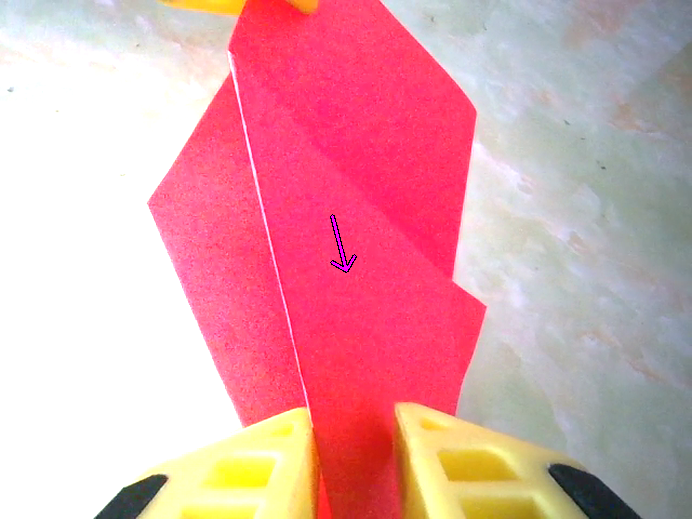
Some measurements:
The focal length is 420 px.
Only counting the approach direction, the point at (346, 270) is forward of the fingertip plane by 2.4 centimeters.
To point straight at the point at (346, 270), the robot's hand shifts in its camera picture up.
